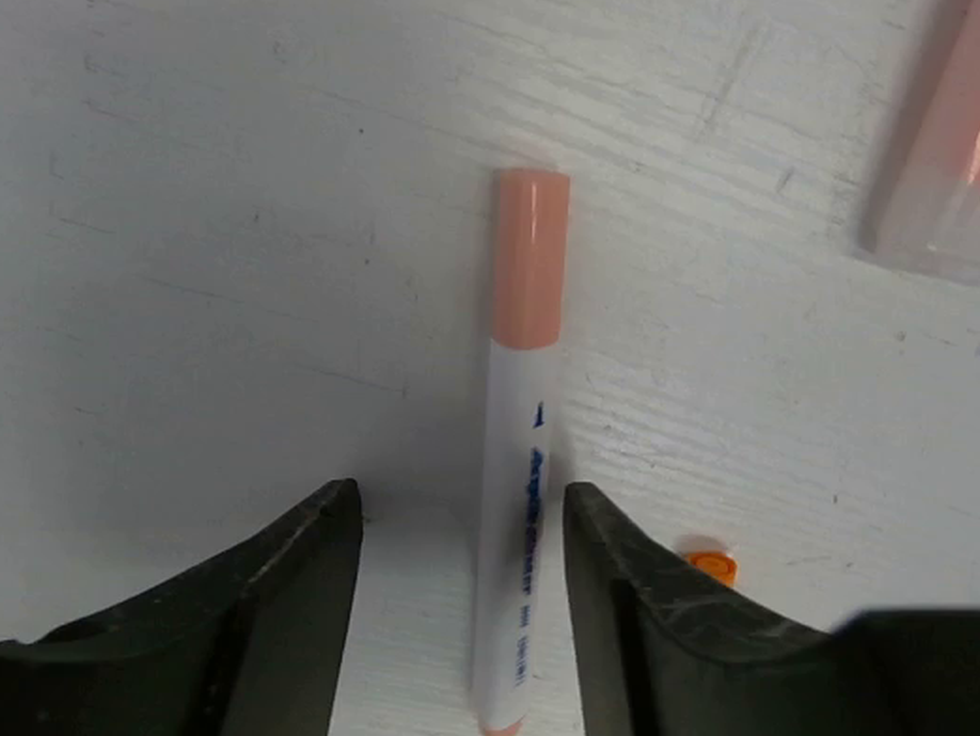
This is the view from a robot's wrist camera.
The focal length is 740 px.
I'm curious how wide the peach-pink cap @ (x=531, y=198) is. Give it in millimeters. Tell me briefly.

The breadth of the peach-pink cap @ (x=531, y=198) is about 13 mm.

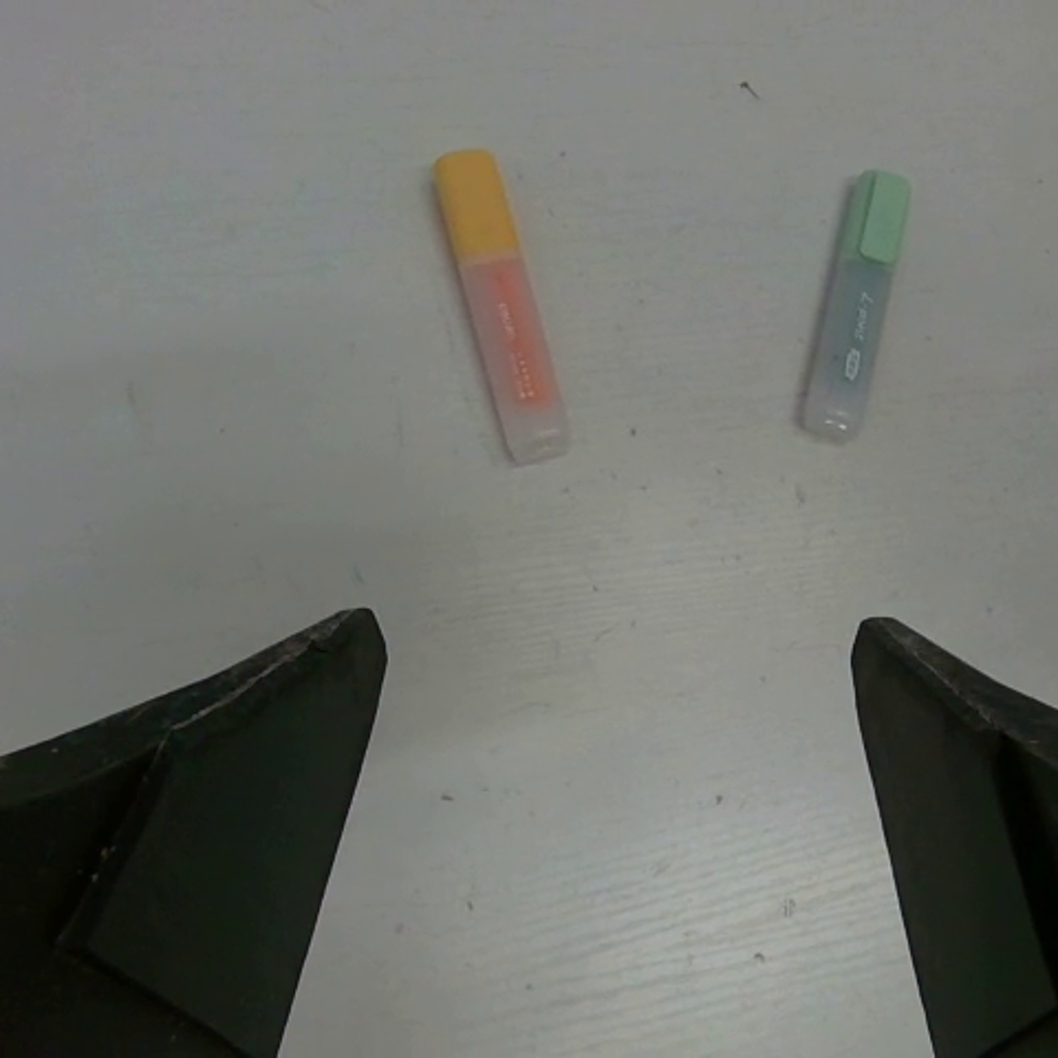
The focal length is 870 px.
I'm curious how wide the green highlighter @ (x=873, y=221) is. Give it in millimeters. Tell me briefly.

The breadth of the green highlighter @ (x=873, y=221) is about 23 mm.

